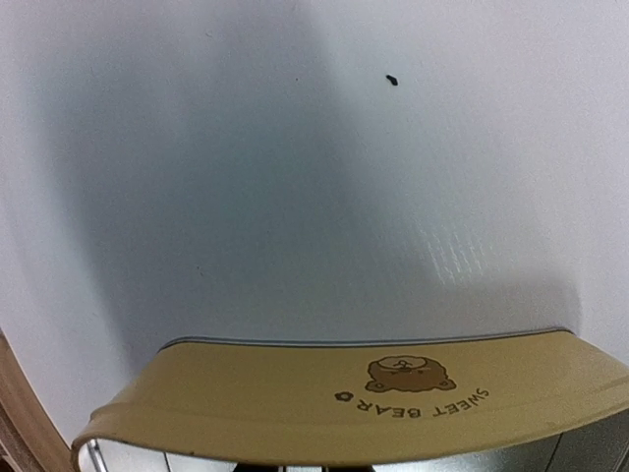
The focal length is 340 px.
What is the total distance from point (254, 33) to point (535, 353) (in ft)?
0.481

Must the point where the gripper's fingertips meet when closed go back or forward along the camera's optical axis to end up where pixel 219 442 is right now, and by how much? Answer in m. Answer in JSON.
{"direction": "back", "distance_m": 0.034}

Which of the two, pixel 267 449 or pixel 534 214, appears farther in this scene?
pixel 534 214

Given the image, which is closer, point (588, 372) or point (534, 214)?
point (588, 372)

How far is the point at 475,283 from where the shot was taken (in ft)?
0.360

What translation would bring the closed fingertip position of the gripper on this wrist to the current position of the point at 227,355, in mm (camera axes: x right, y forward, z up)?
(-25, 10, 13)

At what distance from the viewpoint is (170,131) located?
0.350ft

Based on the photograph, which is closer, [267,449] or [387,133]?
[267,449]

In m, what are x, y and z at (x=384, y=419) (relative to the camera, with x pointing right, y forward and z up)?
(0.018, 0.069, -0.042)

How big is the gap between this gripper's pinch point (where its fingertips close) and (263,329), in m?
0.031

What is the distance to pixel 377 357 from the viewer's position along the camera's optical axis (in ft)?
0.332

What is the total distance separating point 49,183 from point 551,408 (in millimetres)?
185

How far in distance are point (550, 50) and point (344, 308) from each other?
13.4 cm

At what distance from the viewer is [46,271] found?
0.371 ft

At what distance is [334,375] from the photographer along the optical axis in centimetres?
9.1

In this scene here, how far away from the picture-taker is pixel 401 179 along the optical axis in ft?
0.350

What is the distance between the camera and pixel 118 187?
109mm

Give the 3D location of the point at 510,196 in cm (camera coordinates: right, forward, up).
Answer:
(7.3, 10.6, 1.4)

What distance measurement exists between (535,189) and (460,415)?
0.086 m

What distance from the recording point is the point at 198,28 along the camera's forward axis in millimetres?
103

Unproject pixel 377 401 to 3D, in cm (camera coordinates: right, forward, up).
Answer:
(1.8, 7.6, -4.1)

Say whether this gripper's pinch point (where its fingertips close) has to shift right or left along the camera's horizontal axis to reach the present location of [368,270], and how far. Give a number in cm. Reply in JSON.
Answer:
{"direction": "right", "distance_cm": 2.1}

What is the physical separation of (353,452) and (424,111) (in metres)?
0.102

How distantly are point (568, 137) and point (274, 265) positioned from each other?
0.411 feet

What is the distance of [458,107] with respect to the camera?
4.08 inches
